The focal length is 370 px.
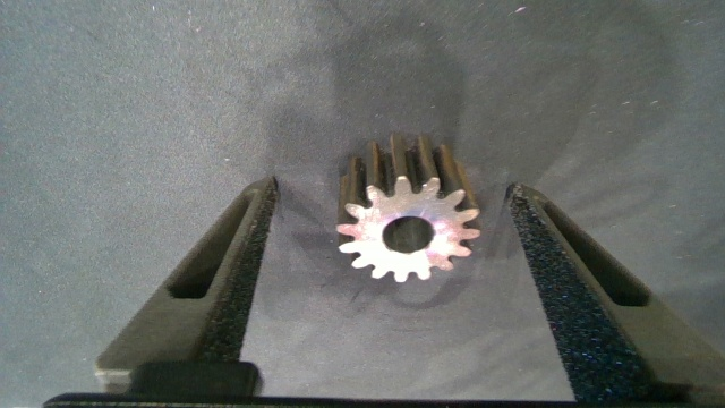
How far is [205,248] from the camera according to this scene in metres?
0.09

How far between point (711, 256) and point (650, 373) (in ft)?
0.41

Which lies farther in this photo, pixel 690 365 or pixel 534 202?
pixel 534 202

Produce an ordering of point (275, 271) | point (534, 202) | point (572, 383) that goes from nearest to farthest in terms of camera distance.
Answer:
point (572, 383) → point (534, 202) → point (275, 271)

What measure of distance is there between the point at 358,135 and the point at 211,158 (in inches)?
1.92

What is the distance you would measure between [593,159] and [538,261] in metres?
0.04

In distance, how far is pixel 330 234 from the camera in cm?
14.0

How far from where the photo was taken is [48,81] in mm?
104

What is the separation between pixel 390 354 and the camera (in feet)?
0.63

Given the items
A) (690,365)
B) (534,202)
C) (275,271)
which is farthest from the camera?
(275,271)

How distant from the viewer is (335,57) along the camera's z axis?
0.10m

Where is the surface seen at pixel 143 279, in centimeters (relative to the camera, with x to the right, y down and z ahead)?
(-9.4, 3.2, 15.6)

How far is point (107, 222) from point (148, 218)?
0.055 feet

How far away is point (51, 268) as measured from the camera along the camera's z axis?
15.2cm

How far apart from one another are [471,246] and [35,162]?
15.6 centimetres

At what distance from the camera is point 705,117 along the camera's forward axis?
4.39 inches

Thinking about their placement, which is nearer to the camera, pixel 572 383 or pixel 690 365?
pixel 690 365

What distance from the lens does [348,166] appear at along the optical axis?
119mm

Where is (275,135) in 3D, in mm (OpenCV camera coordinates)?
(-27, -21, 114)

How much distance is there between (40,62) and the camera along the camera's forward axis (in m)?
0.10

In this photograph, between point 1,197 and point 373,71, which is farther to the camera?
point 1,197

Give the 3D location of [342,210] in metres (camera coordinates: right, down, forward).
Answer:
(-0.006, 0.002, 0.106)

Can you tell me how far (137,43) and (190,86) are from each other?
16 mm
